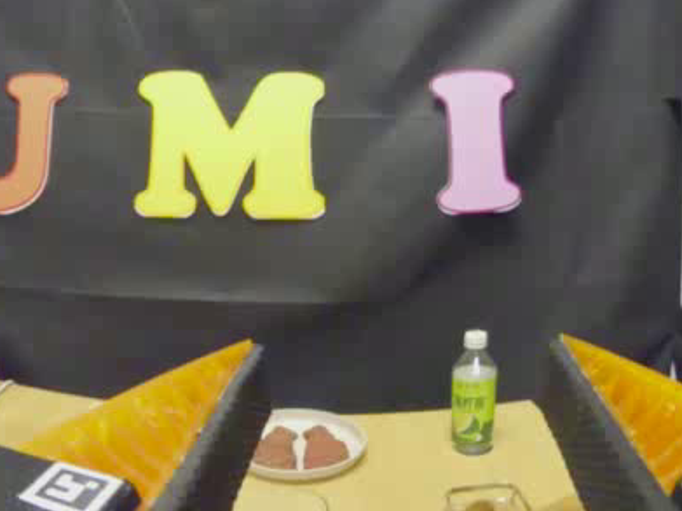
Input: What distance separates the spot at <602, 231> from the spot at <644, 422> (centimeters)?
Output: 104.2 cm
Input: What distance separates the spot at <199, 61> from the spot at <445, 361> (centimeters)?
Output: 80.6 cm
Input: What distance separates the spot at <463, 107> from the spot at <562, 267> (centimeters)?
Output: 41.4 cm
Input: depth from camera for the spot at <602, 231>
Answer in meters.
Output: 1.037 m
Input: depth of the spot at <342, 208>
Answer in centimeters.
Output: 103.4 cm
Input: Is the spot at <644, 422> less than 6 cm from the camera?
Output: No
